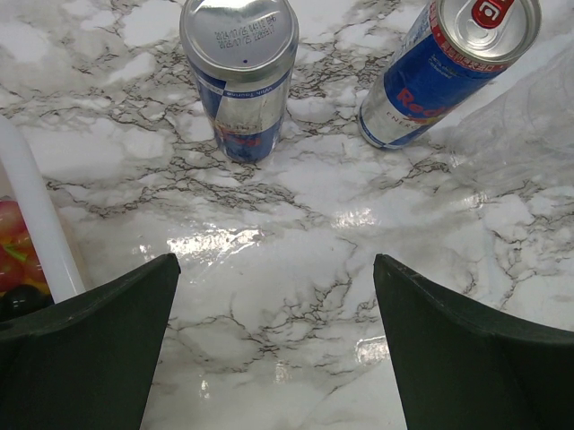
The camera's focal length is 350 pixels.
From the lens, the spot at pixel (418, 389) is about 100 mm away.
Measured point to point, the spot at pixel (434, 372) and the spot at pixel (484, 238) are 237 mm apart.
In terms of distance to the camera, between the spot at pixel (280, 338) and the spot at pixel (434, 372) the larger belongs to the spot at pixel (280, 338).
The depth of the spot at pixel (484, 238) is 289 mm.
